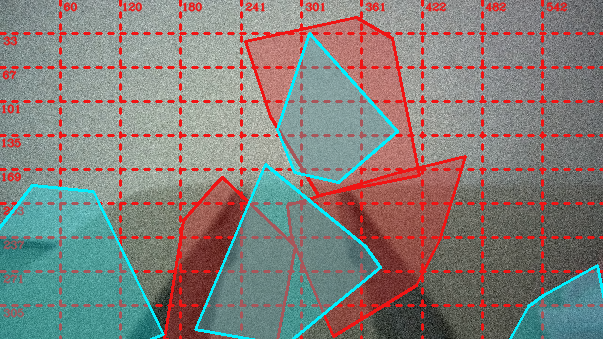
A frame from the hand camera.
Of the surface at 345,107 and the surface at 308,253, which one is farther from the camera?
The surface at 345,107.
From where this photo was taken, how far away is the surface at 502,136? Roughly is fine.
49 centimetres.
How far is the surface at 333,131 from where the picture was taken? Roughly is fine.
53 centimetres.
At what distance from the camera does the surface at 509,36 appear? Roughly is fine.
40 centimetres.
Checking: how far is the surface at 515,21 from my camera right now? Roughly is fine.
39 centimetres.
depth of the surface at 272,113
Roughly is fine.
53 centimetres.
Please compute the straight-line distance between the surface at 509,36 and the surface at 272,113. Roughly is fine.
48 centimetres.
